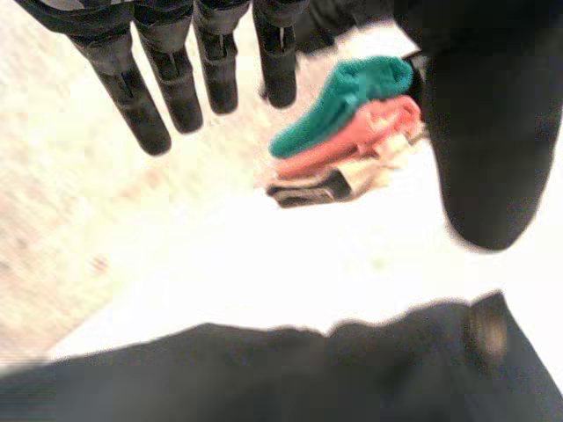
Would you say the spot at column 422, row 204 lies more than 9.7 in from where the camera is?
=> Yes
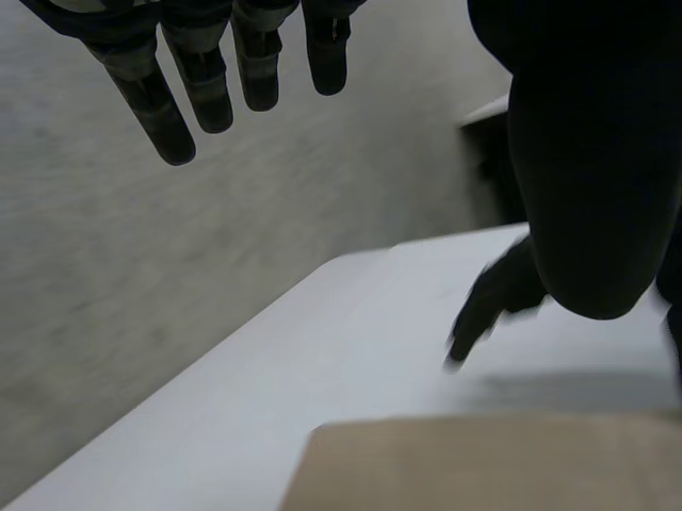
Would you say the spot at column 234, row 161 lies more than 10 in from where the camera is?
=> Yes
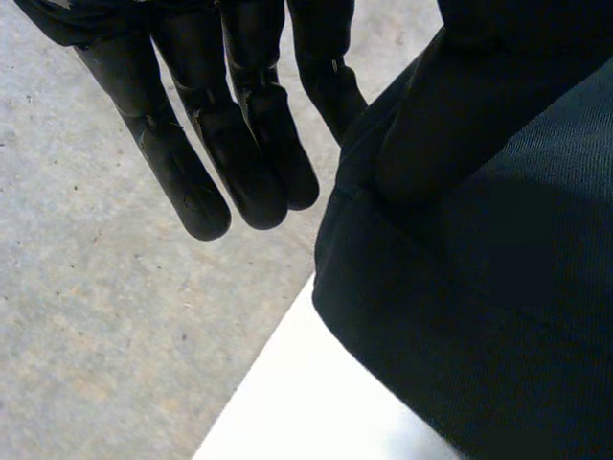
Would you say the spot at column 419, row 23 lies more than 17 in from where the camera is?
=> Yes
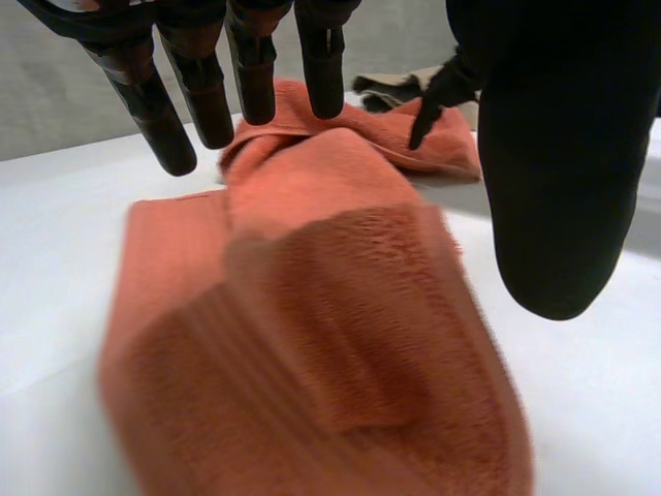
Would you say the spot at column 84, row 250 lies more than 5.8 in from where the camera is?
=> Yes
